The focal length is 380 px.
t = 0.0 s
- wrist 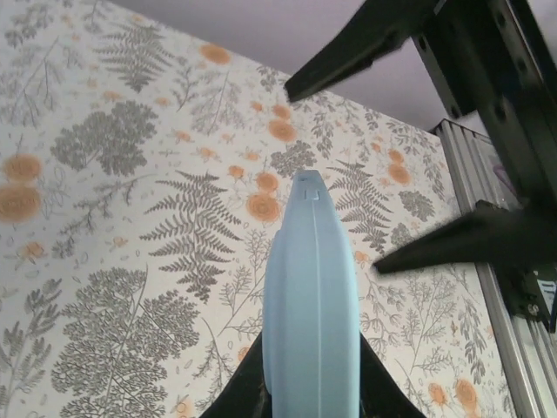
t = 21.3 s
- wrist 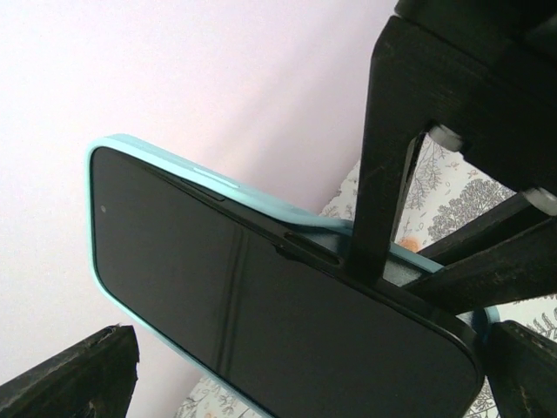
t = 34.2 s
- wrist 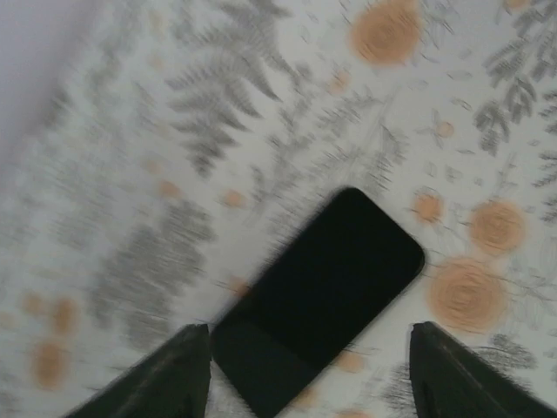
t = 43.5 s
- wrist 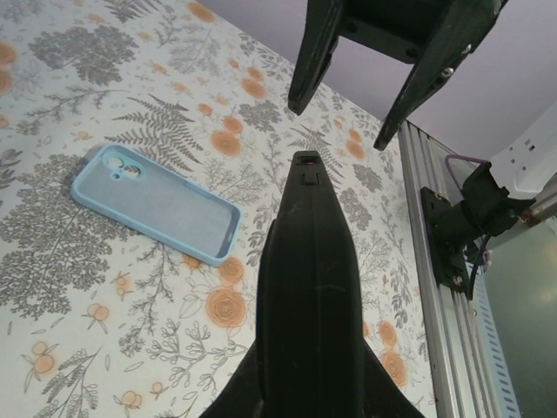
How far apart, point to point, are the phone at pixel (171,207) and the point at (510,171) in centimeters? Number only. 42.6
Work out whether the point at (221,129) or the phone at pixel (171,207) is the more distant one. point at (221,129)
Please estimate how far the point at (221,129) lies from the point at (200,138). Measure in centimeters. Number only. 3.9
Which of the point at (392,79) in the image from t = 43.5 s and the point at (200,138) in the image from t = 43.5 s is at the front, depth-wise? point at (200,138) in the image from t = 43.5 s
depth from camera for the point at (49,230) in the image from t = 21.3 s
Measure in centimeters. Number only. 34.2
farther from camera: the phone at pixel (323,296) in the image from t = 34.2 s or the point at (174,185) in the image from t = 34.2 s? point at (174,185) in the image from t = 34.2 s
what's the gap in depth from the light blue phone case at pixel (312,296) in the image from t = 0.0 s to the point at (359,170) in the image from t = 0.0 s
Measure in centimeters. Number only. 48.8
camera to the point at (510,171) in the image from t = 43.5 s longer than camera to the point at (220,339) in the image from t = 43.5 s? Yes.
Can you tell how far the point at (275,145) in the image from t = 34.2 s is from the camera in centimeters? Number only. 26.6
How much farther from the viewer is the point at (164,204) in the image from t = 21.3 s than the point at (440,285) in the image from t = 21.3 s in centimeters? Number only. 3.3
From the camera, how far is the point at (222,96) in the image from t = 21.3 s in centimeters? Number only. 40.8
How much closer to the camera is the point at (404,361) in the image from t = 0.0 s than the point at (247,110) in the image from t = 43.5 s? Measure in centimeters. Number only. 15.2
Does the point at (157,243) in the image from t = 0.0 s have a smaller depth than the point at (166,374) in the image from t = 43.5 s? No.
